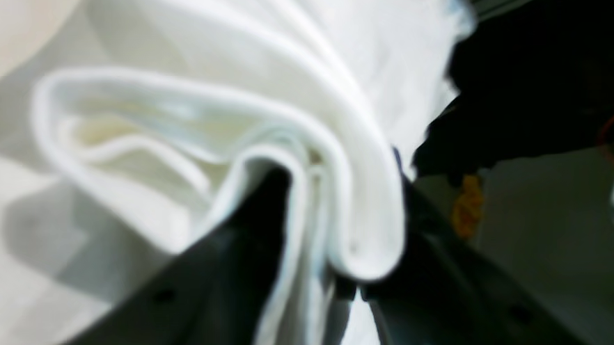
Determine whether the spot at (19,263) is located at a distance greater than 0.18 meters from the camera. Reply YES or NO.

NO

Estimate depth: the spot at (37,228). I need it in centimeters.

The depth is 14.3 centimeters.

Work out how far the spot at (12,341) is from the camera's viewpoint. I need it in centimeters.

Estimated at 13.2 centimeters.

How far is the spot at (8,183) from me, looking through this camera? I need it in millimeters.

It's 141 millimeters away.

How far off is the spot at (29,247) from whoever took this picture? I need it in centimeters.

Around 14.1 centimeters.

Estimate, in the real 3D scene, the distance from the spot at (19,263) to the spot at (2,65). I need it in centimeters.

Somewhere around 7.2 centimeters.

